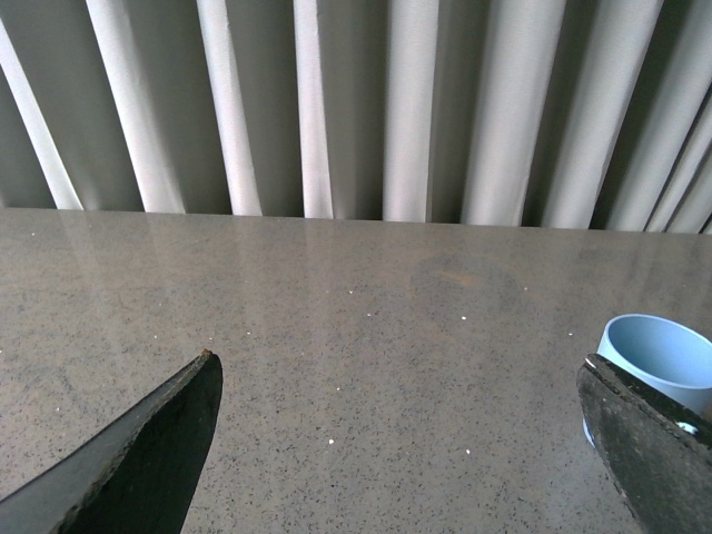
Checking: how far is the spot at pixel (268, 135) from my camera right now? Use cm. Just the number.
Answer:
65.9
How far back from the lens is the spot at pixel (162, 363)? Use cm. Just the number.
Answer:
44.0
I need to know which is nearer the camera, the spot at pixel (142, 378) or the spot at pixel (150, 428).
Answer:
spot at pixel (150, 428)
